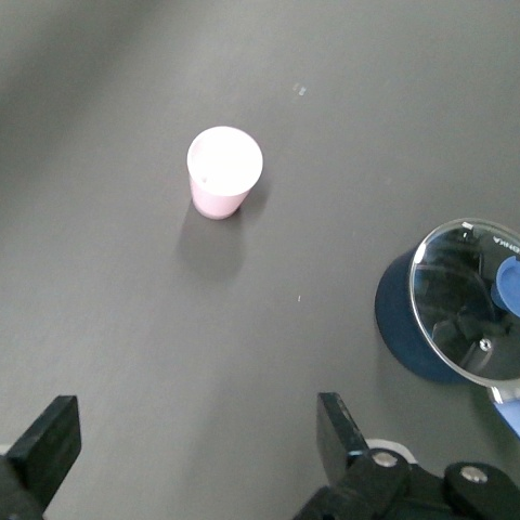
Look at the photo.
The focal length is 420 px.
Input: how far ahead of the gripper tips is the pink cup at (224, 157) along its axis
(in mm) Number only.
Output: 293
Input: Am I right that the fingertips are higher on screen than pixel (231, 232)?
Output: no
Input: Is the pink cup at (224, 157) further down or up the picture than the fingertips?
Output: up
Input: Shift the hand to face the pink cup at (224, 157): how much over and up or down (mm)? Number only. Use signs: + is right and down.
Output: [8, -150]
